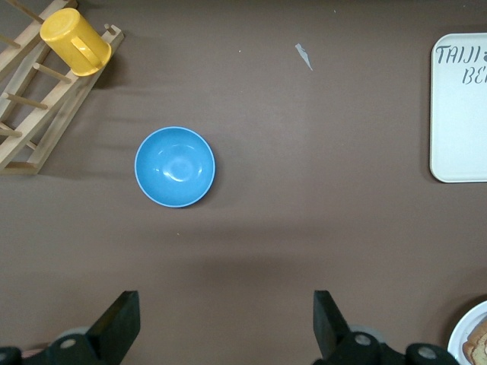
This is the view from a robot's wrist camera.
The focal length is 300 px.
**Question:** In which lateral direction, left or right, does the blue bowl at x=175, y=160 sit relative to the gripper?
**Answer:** The blue bowl at x=175, y=160? left.

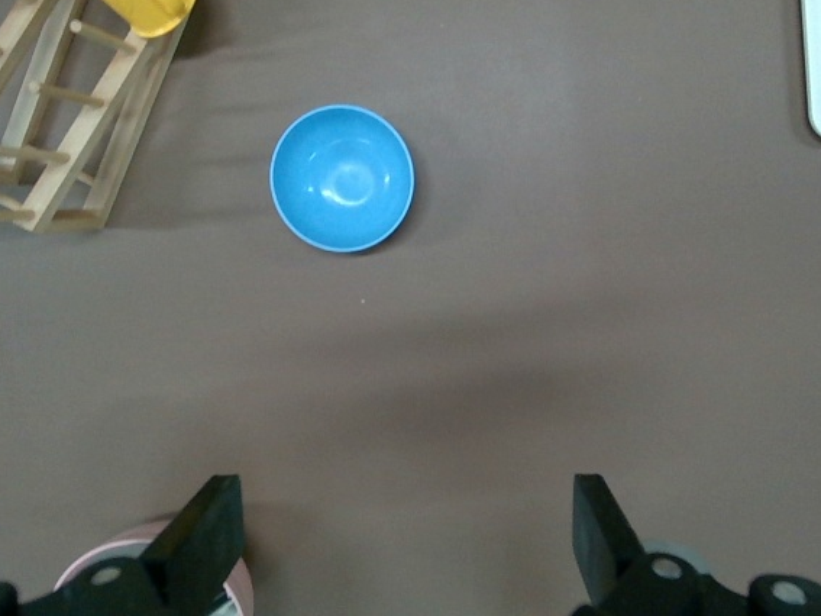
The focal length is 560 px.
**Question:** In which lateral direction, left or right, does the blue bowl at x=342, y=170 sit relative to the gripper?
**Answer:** The blue bowl at x=342, y=170? left.

